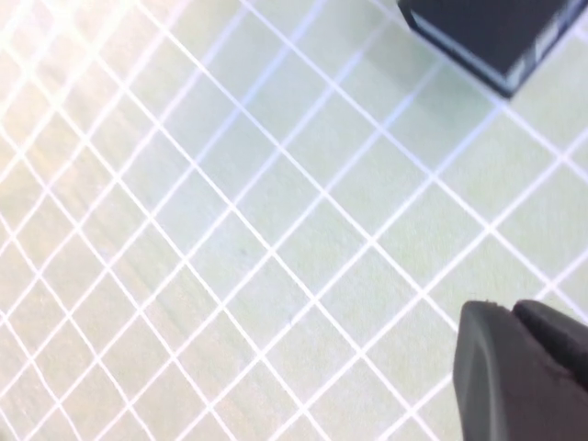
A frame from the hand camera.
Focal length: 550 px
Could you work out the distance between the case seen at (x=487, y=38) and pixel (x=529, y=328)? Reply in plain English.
I'd say 18.9 centimetres.
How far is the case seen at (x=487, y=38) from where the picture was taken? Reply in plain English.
Approximately 25.0 centimetres.
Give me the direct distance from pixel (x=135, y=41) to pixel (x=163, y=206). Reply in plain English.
Around 11.5 centimetres, point to point.
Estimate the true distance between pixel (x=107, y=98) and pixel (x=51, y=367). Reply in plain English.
My estimate is 19.7 centimetres.
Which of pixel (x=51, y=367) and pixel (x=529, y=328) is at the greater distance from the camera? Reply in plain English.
The farther one is pixel (x=51, y=367).
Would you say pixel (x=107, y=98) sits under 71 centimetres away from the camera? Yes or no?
yes
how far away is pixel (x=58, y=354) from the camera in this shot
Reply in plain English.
That's 40.2 centimetres.
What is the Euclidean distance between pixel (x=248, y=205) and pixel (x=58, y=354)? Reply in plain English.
Around 18.5 centimetres, point to point.
